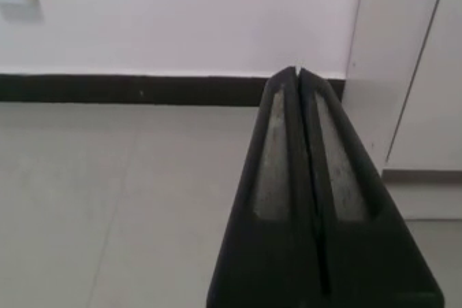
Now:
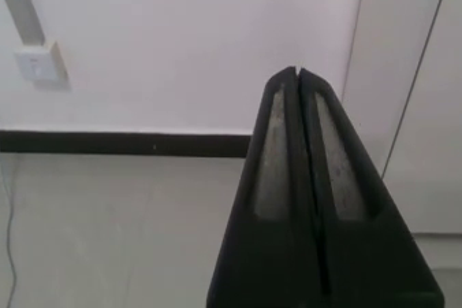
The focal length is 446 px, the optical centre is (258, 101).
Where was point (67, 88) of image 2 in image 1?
[38, 14]
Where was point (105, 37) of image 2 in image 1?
out of view
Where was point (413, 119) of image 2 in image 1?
out of view
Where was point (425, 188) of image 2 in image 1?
[460, 100]
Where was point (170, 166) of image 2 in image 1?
[158, 114]
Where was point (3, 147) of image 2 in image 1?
out of view
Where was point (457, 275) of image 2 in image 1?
out of view
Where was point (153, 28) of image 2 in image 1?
out of view
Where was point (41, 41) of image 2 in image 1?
out of view
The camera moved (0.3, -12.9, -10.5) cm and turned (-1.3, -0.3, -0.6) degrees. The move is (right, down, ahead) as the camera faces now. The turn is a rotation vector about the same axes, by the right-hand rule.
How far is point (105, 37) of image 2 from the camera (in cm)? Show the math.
Match in image 1: out of view, so can't triangulate
Depth by eye ~ 74.0 cm
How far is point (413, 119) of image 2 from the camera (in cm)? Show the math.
Match in image 1: out of view, so can't triangulate
Depth by eye ~ 50.7 cm
